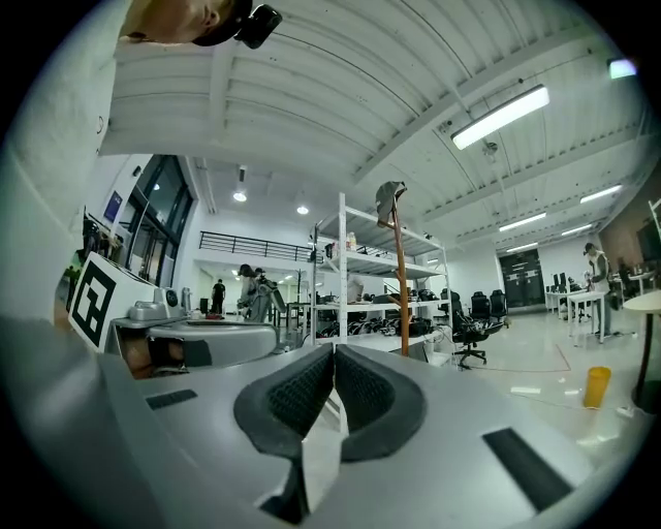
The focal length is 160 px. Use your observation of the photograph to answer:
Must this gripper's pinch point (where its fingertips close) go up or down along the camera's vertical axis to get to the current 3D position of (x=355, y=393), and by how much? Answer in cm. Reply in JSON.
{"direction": "down", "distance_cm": 2.2}

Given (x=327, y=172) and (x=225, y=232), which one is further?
(x=225, y=232)

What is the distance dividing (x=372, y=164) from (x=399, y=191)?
1310 mm

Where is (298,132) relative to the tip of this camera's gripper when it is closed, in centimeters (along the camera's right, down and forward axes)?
(-38.6, -156.3, 128.2)

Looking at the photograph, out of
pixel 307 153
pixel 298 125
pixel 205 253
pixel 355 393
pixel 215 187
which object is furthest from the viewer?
pixel 205 253

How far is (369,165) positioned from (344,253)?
140.7cm

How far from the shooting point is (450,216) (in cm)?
290.8

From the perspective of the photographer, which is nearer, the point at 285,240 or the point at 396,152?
the point at 396,152

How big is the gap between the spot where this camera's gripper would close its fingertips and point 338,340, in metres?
1.427

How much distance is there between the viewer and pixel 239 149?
4.566ft

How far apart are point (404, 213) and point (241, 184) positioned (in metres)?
4.344

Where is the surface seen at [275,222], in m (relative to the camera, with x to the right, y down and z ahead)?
(-2.295, -1.779, 5.704)

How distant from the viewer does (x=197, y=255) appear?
4.419 meters

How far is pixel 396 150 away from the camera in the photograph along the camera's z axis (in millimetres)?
1454

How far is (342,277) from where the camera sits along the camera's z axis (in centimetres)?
108.8

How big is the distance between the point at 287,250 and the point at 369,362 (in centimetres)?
593.5

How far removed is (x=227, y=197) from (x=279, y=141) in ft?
13.051

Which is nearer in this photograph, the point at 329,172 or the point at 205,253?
the point at 329,172

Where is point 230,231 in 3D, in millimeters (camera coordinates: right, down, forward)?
(-3790, -1337, 5021)

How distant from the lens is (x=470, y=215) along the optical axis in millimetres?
2745

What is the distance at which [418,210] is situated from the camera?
287.7cm

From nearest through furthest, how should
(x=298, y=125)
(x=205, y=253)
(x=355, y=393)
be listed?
(x=355, y=393)
(x=298, y=125)
(x=205, y=253)

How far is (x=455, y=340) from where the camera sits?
193.9cm

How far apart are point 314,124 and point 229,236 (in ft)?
16.830

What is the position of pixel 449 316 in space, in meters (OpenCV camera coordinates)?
(1.733, 0.725, 1.974)

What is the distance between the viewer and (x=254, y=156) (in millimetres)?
1476

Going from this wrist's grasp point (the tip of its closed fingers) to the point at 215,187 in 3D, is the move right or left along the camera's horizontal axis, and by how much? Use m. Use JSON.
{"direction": "left", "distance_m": 3.507}
